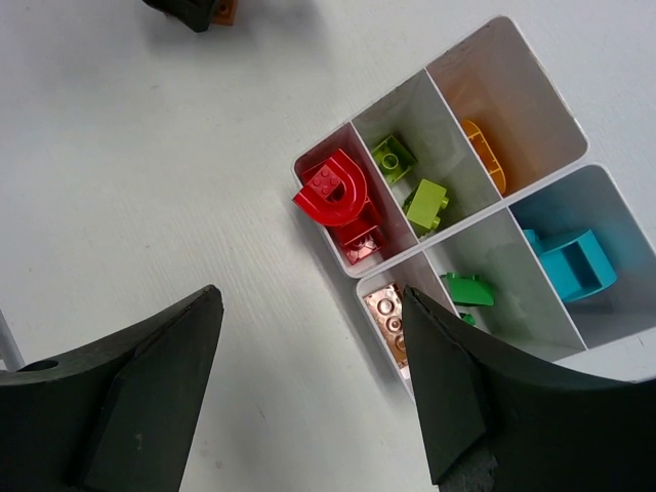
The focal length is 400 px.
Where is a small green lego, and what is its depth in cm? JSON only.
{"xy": [393, 158], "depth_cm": 32.7}
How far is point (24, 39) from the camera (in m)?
0.36
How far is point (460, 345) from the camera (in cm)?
9.1
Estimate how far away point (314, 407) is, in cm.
33.0
